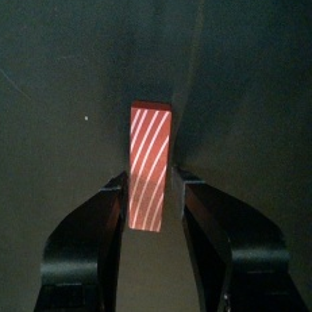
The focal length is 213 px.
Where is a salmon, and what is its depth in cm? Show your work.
Location: (151, 145)
Edge pixels: (130, 166), (167, 167)
Apparent size = √((167 - 130)² + (167 - 166)²) = 37 px
Physical size ≈ 2.2 cm
Distance = focal length × physical size / apparent size = 213 × 2.2 / 37 = 12.7 cm
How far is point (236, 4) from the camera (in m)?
0.10
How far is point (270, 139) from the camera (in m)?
0.13
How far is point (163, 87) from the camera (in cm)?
12.4
